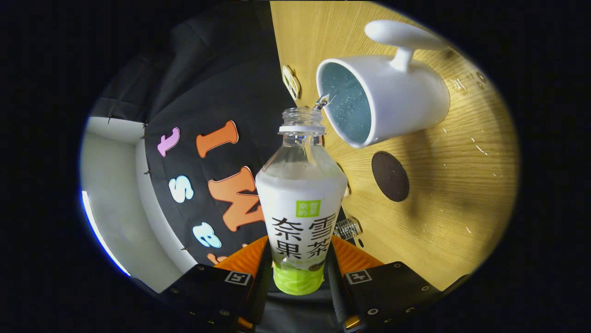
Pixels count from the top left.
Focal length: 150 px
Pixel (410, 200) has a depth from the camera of eighteen centimetres.
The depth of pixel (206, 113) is seventy-seven centimetres.
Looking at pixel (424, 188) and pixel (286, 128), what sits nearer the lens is pixel (286, 128).
